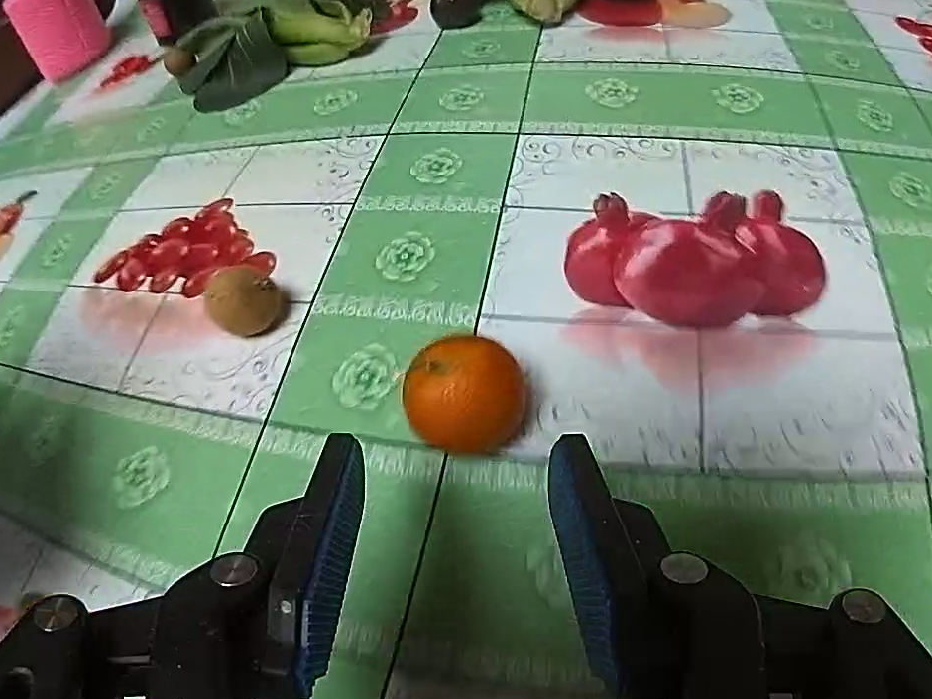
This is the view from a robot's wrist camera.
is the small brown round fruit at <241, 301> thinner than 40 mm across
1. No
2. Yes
2.
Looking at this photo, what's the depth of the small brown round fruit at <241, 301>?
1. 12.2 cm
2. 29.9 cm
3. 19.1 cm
3.
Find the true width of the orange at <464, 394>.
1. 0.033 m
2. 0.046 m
1.
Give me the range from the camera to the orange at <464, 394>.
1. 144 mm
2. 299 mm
1.
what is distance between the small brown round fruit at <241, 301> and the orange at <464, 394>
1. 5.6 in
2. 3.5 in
2.
